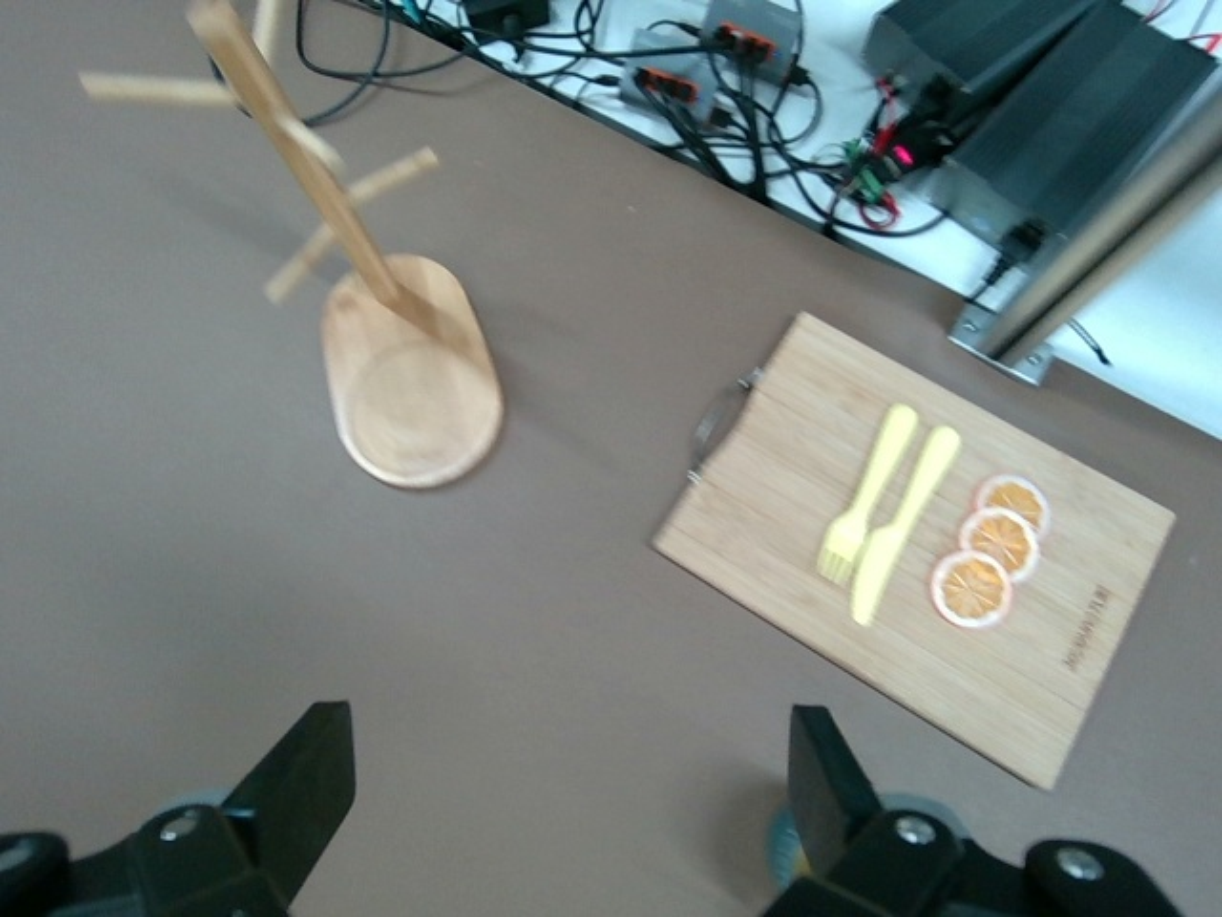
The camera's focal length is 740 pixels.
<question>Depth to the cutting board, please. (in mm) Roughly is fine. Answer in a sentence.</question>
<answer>The photo places the cutting board at a depth of 535 mm.</answer>
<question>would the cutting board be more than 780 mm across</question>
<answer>No.</answer>
